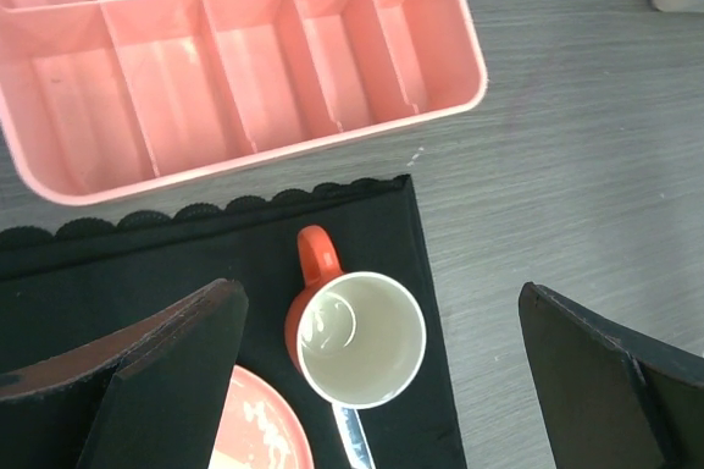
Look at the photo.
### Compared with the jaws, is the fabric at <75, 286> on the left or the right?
left

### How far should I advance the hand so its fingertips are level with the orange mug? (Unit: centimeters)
11 centimetres

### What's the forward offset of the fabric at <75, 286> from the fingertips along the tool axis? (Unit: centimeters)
10 centimetres

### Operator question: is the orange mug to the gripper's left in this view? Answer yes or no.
yes

